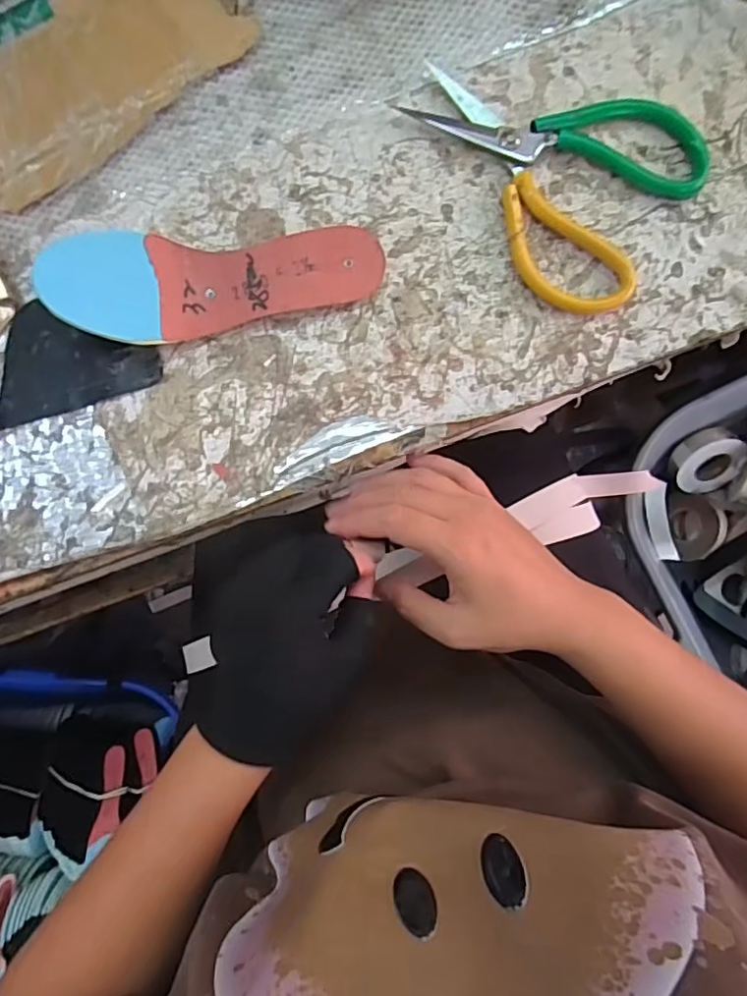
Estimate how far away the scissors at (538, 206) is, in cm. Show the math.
Opposite edges: (397, 109), (625, 253)
True span across the line of sight ~ 16.7 cm
Apparent span = sqrt((625 - 397)**2 + (253 - 109)**2) = 270 px
Focal length ~ 580 px
Depth = focal length * true span / apparent span = 580 * 16.7 / 270 = 35.9 cm
